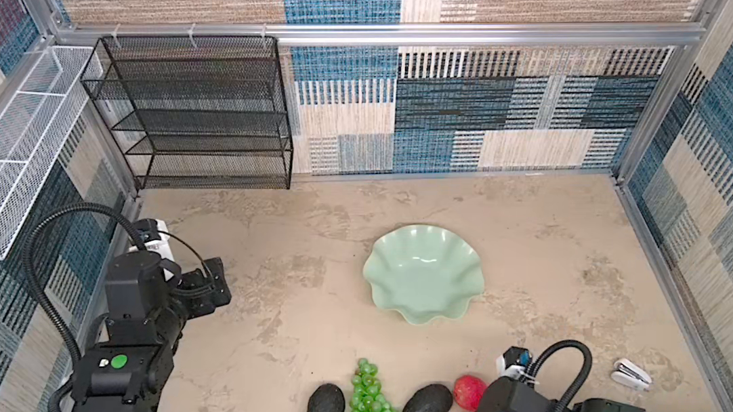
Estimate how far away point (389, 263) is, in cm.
104.7
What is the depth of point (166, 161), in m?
1.219
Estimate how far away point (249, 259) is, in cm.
109.6
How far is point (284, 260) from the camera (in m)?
1.087
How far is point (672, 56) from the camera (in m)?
1.035
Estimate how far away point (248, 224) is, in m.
1.155
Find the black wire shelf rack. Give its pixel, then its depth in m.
(185, 112), 1.125 m
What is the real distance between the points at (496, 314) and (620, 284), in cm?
26.8
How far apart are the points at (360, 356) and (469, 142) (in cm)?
57.6
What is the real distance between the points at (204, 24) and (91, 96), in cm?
24.3
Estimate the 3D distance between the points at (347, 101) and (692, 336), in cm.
84.6
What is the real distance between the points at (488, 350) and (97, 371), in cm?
66.7
